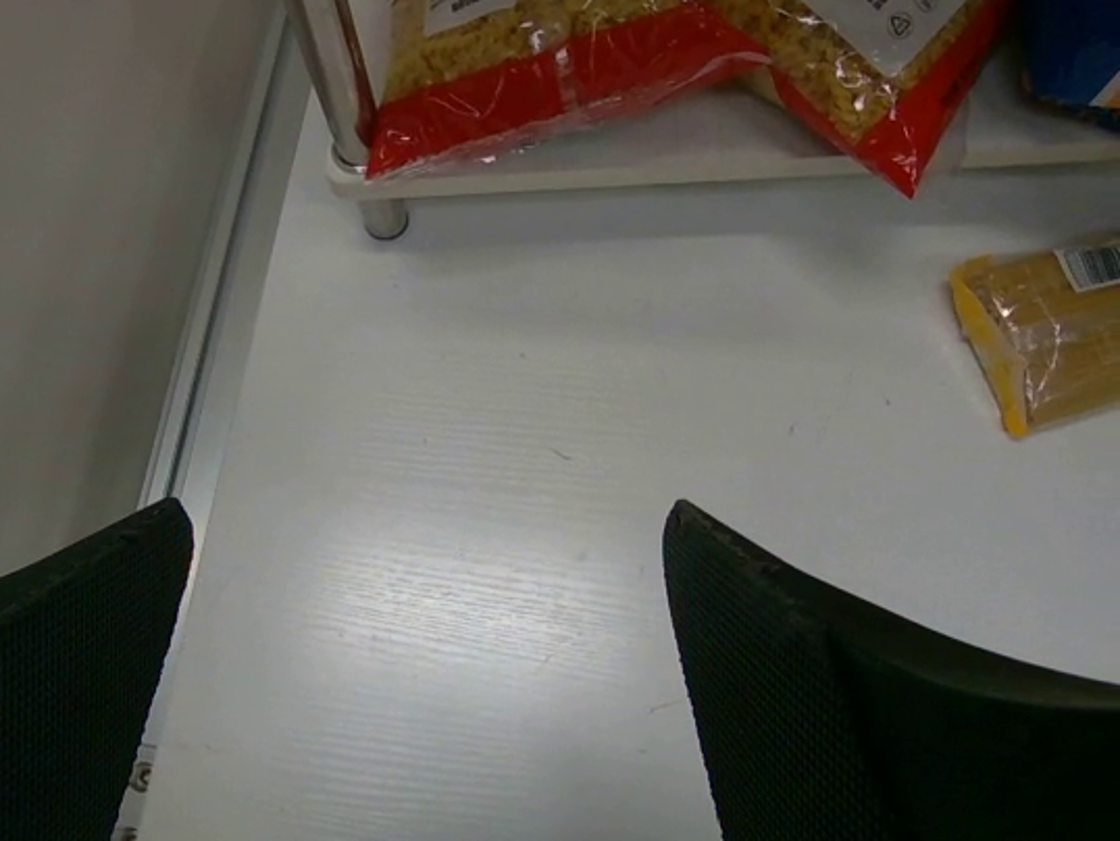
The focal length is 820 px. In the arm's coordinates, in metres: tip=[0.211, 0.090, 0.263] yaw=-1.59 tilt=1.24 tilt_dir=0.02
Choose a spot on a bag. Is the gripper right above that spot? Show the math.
Bag: pixel (540, 23)
Where the gripper would land: (493, 644)
Error right in the image ~ 0.028 m
Error up in the image ~ 0.239 m
Image right, in the arm's axes = (cos(yaw), sin(yaw)) = (cos(-1.59), sin(-1.59)) = (-0.019, -1.000)
Image up, in the arm's axes = (-sin(yaw), cos(yaw)) = (1.000, -0.019)
Move = error right * image right + error up * image up = 0.028 * (-0.019, -1.000) + 0.239 * (1.000, -0.019) = (0.238, -0.033) m
Target = tip + move = (0.211, 0.090) + (0.238, -0.033) = (0.449, 0.057) m
Length of the move = sqrt(0.238**2 + (-0.033)**2) = 0.240 m
Lined up (within 0.02 m)? 0.240 >= 0.02, so no
